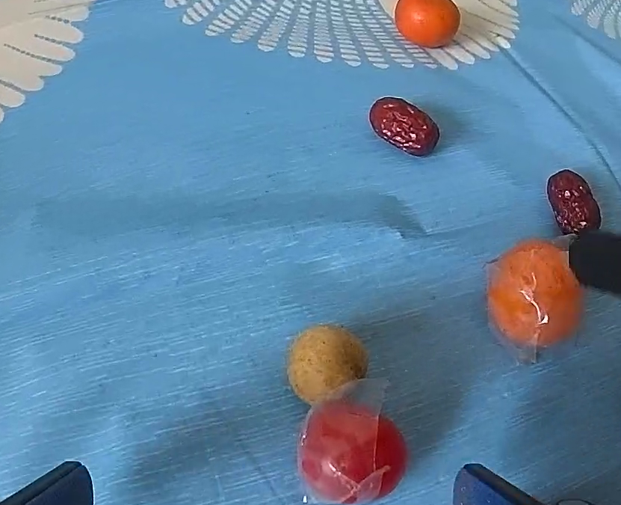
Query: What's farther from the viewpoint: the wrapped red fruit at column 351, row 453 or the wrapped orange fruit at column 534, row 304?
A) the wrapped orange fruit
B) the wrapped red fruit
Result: A
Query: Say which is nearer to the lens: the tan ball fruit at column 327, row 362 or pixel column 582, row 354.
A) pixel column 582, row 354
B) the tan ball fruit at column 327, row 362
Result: B
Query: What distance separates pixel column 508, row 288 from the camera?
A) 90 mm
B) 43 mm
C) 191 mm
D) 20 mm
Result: C
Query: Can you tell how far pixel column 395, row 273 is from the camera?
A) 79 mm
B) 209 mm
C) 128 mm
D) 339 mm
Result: B
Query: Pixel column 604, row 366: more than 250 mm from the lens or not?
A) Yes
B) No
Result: B
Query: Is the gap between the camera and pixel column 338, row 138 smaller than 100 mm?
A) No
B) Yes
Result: A
